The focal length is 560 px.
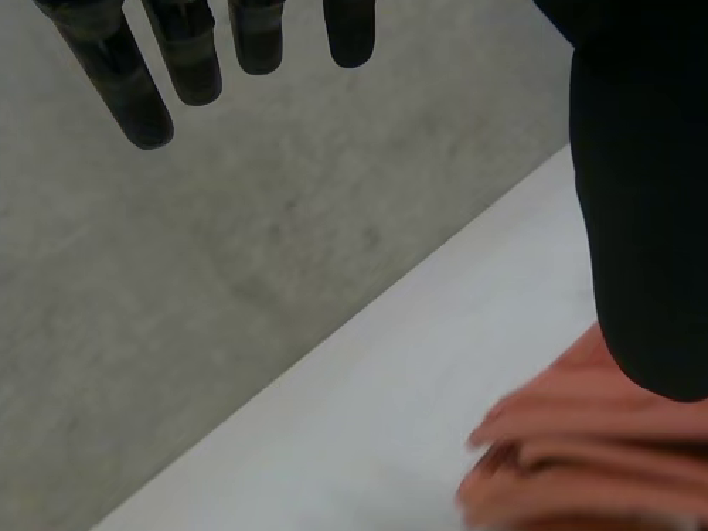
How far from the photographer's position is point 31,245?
0.584m

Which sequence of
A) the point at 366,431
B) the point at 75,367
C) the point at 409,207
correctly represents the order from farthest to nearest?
the point at 409,207 > the point at 75,367 > the point at 366,431

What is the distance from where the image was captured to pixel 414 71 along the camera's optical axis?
82.4 cm

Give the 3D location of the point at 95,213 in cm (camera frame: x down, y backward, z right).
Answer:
(-5.7, -61.4, -28.2)

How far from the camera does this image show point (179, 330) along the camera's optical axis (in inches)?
25.25

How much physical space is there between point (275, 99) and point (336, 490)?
50.4cm

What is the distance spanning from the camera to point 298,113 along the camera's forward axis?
73.4 centimetres

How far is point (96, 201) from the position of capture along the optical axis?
2.022ft

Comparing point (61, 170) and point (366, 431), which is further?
point (61, 170)

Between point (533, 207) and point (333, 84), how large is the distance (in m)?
0.316

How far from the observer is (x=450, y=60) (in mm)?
858

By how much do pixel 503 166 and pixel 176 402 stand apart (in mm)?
598

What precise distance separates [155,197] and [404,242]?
1.099ft

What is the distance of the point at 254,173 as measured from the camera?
0.700m

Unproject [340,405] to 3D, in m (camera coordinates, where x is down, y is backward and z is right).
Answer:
(0.130, -0.514, -0.012)

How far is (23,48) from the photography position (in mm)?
599

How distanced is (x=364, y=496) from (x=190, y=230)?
1.314 ft

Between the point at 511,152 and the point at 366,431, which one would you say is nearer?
the point at 366,431

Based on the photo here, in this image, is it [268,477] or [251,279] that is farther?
[251,279]

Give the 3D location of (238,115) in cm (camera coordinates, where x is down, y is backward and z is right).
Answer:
(-18.6, -69.7, -14.3)

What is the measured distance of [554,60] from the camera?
96.0cm

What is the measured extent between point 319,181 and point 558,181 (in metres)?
0.335

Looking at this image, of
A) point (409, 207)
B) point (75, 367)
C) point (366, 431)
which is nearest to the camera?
point (366, 431)
